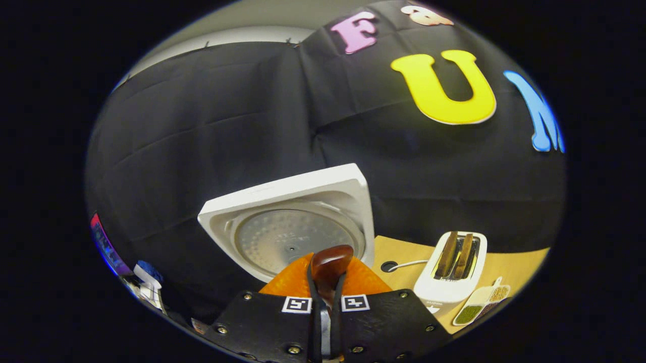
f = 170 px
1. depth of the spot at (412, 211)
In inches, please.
Maybe 20.9 inches.
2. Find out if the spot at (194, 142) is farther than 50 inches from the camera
nope
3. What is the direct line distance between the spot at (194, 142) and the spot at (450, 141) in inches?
It comes to 36.8 inches.
